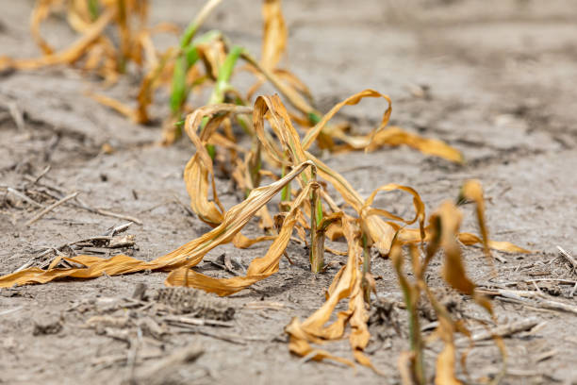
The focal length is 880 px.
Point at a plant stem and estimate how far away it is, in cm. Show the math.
Pixel: (314, 227)
Edge pixels: (314, 167), (317, 272)
Span in pixels = √((317 − 314)² + (272 − 167)²) = 105 px
Physical span ≈ 7.0 cm
Depth = focal length × physical span / span in pixels = 880 × 7.0 / 105 = 58.7 cm
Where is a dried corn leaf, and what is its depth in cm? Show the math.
Pixel: (324, 312)
Edge pixels: (319, 359), (351, 218)
Span in pixels = √((351 − 319)² + (359 − 218)²) = 145 px
Physical span ≈ 8.4 cm
Depth = focal length × physical span / span in pixels = 880 × 8.4 / 145 = 51.0 cm
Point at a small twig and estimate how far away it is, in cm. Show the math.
Pixel: (502, 330)
Edge pixels: (455, 343), (537, 322)
Span in pixels = √((537 − 455)² + (343 − 322)²) = 85 px
Physical span ≈ 4.9 cm
Depth = focal length × physical span / span in pixels = 880 × 4.9 / 85 = 50.7 cm
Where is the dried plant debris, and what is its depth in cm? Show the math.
Pixel: (194, 303)
Edge pixels: (152, 293), (234, 312)
Span in pixels = √((234 − 152)² + (312 − 293)²) = 84 px
Physical span ≈ 5.0 cm
Depth = focal length × physical span / span in pixels = 880 × 5.0 / 84 = 52.4 cm
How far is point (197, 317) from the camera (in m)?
0.516
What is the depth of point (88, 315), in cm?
51.6
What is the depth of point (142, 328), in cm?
50.0
